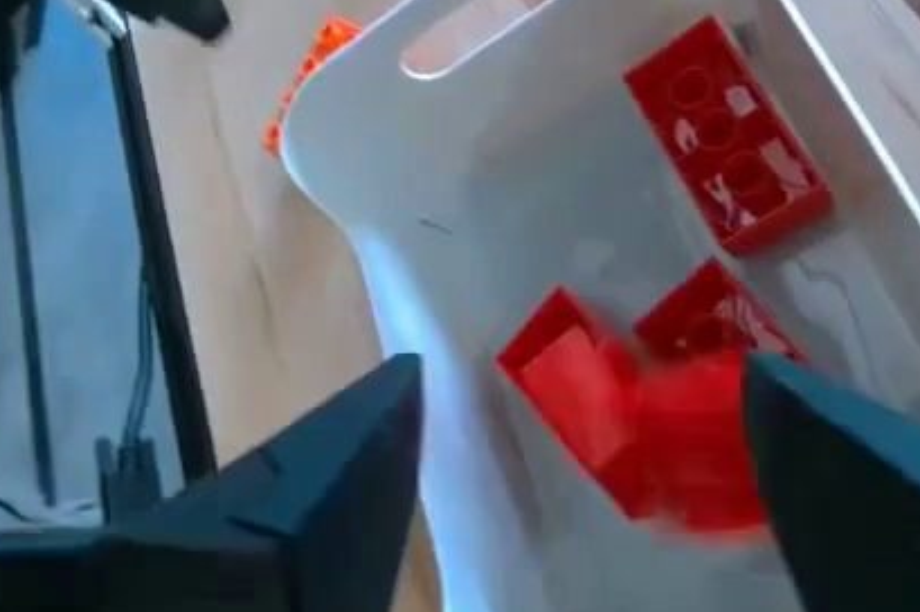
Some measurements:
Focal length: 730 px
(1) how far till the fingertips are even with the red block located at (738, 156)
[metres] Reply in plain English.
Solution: Moving straight along its axis, the tool tip reaches the level of the red block located at (738, 156) after 0.108m.
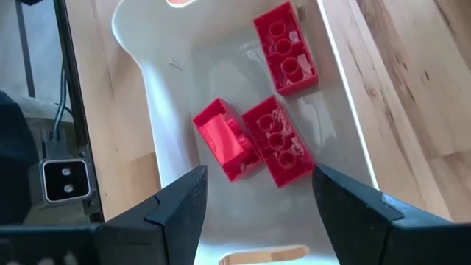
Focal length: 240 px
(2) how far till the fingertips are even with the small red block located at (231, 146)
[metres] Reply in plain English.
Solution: Moving straight along its axis, the tool tip reaches the level of the small red block located at (231, 146) after 0.065m.
